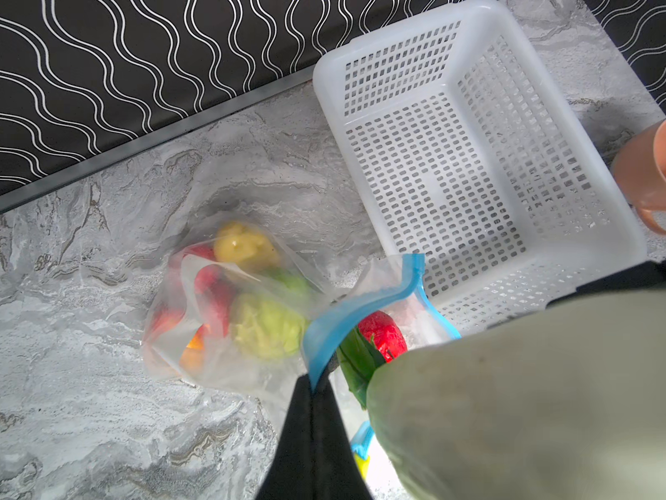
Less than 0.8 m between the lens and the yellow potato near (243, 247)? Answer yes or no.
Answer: yes
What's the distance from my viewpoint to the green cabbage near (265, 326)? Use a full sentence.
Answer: The green cabbage near (265, 326) lies at roughly 0.298 m from the camera.
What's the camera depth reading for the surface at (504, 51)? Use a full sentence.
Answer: The camera's distance to the surface at (504, 51) comes out to 0.356 m.
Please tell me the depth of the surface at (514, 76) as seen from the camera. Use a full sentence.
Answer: Along the camera's viewing axis, the surface at (514, 76) is 0.357 m out.
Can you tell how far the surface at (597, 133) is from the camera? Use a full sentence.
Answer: The surface at (597, 133) appears at a camera distance of 0.454 m.
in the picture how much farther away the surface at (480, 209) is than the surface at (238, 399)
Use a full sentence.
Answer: Taking the surface at (238, 399) as the reference, the surface at (480, 209) is farther away by 0.058 m.
